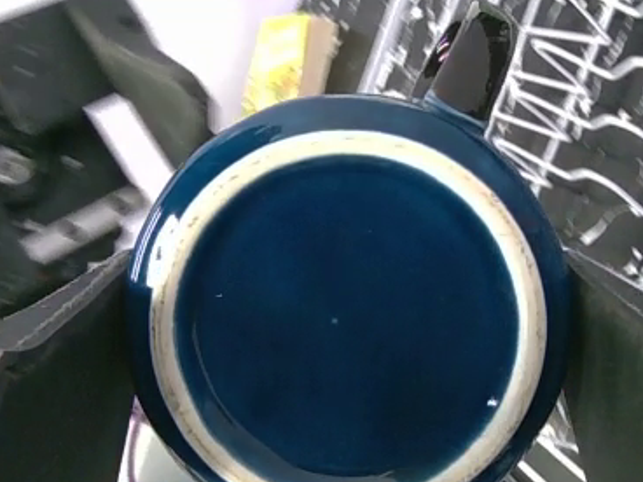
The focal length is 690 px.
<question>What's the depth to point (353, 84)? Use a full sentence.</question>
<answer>The picture puts point (353, 84) at a depth of 646 mm.</answer>
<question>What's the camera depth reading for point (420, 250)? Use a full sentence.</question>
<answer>By my estimate, point (420, 250) is 121 mm from the camera.</answer>
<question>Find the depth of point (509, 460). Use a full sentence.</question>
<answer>From where the picture was taken, point (509, 460) is about 125 mm away.</answer>
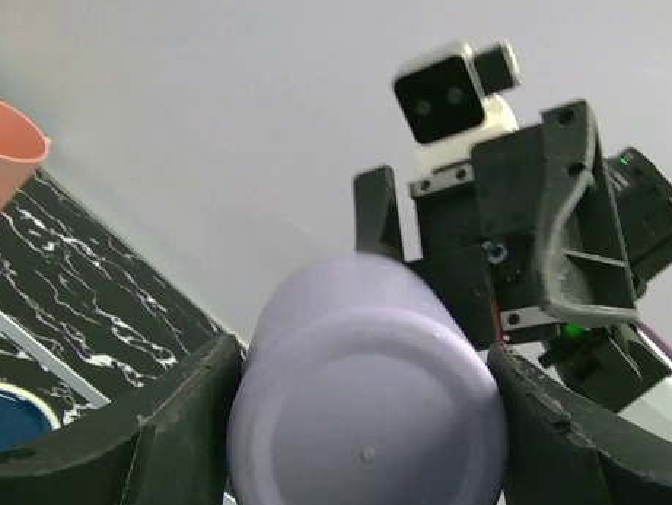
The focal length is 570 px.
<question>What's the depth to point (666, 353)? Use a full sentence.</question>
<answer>The picture puts point (666, 353) at a depth of 401 mm.</answer>
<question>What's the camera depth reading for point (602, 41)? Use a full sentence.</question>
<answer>By my estimate, point (602, 41) is 629 mm from the camera.</answer>
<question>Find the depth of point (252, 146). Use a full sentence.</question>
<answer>From where the picture was taken, point (252, 146) is about 736 mm away.</answer>
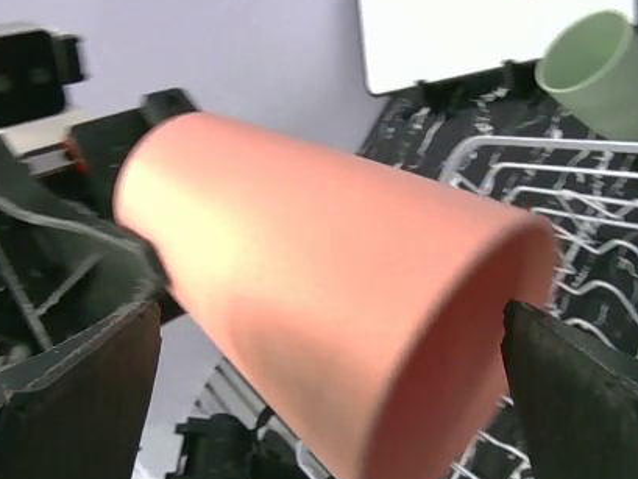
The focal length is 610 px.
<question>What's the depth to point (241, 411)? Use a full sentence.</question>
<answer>The picture puts point (241, 411) at a depth of 803 mm.</answer>
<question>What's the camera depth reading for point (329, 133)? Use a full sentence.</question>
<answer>By my estimate, point (329, 133) is 917 mm from the camera.</answer>
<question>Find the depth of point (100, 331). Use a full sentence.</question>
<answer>From where the picture was taken, point (100, 331) is about 120 mm away.</answer>
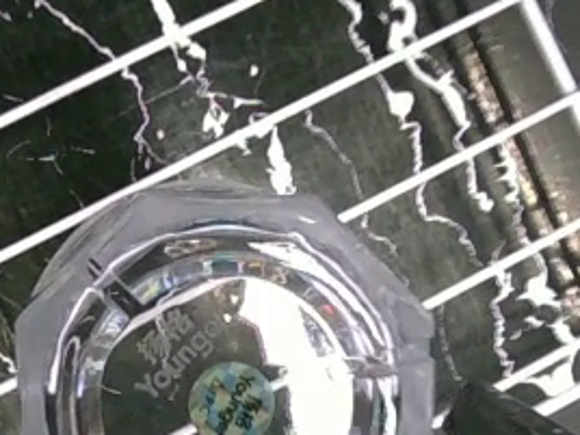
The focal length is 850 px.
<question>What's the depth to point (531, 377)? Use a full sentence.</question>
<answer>The picture puts point (531, 377) at a depth of 252 mm.</answer>
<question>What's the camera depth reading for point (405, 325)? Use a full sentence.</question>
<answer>By my estimate, point (405, 325) is 128 mm from the camera.</answer>
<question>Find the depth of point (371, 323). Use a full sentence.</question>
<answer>From where the picture was taken, point (371, 323) is about 126 mm away.</answer>
